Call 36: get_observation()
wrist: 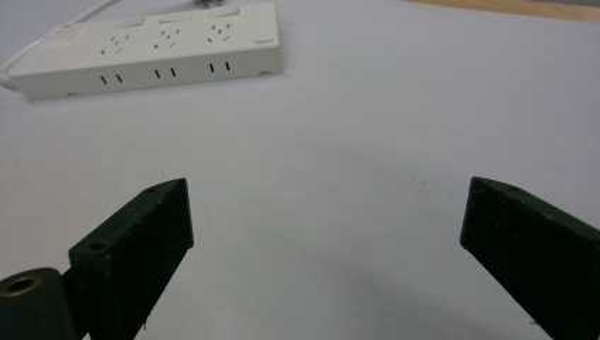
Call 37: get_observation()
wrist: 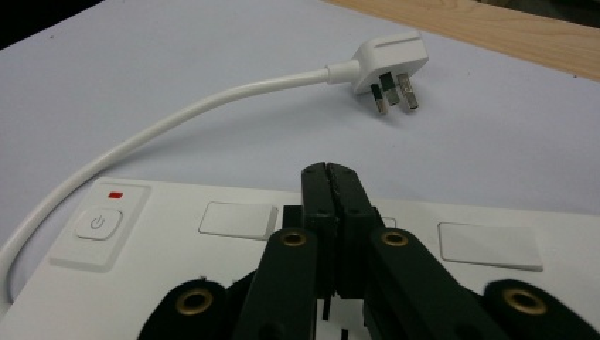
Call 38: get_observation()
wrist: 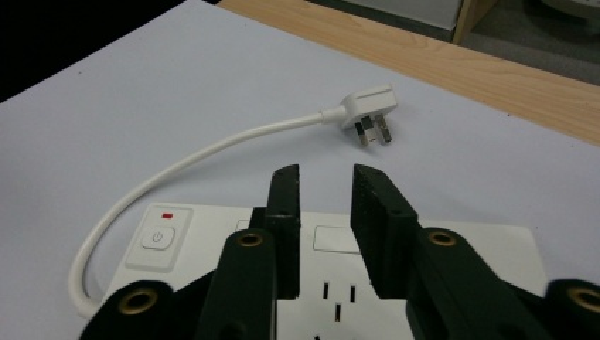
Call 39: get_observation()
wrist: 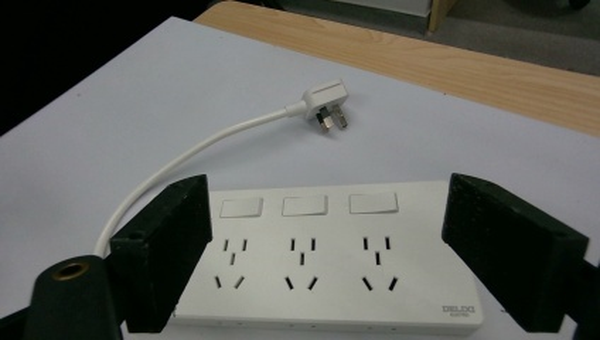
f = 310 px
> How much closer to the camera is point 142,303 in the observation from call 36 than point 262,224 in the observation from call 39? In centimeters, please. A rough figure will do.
13 centimeters
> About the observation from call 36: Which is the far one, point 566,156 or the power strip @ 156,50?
The power strip @ 156,50
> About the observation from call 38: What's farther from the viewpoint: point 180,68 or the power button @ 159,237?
Point 180,68
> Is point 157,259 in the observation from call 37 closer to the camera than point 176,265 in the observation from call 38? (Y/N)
Y
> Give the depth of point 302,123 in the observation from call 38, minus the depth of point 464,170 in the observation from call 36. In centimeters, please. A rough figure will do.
4 centimeters
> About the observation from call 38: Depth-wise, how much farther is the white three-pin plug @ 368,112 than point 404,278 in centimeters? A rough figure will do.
13 centimeters
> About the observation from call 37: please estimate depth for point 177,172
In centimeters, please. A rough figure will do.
17 centimeters
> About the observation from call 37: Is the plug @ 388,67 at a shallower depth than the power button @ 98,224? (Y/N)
N
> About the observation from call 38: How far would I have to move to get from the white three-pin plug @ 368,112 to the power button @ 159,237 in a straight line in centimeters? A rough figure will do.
15 centimeters
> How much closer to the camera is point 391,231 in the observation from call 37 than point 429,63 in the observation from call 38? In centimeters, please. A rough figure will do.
24 centimeters
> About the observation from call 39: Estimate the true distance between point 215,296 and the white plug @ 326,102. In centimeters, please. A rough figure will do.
16 centimeters
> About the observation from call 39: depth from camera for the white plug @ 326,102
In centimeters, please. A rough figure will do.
25 centimeters
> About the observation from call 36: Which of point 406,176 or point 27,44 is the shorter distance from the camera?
Point 406,176
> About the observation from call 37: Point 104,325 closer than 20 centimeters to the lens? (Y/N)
Y
